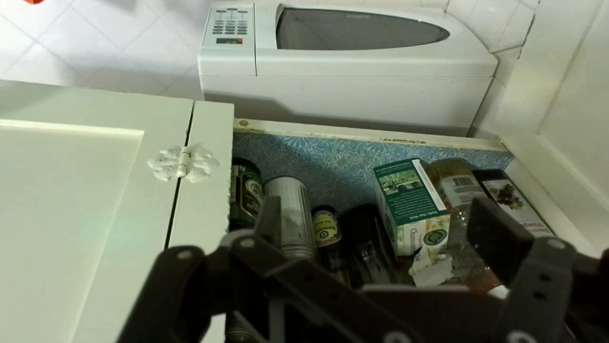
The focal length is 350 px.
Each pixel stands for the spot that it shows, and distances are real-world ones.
The segment joining the point at (243, 175) and the point at (42, 119) has a length of 21 cm.
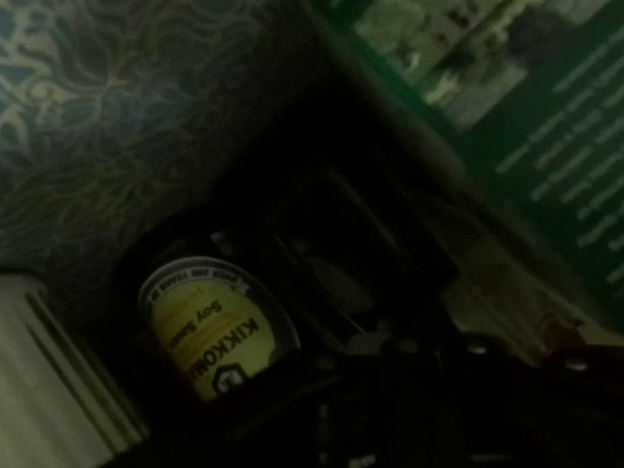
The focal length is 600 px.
The segment joining the soy sauce bottle at (218, 321) and the green box at (571, 138) has a length of 12 cm.
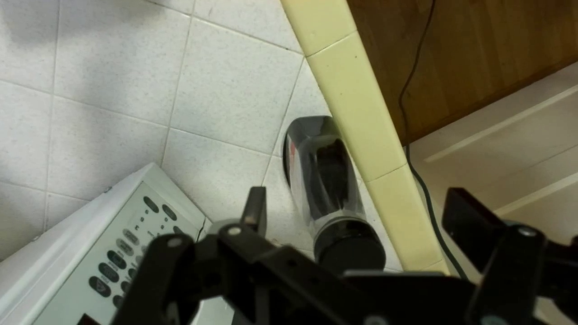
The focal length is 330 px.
The segment joining the bottle at (326, 174) and the point at (527, 109) has a length of 123 cm.
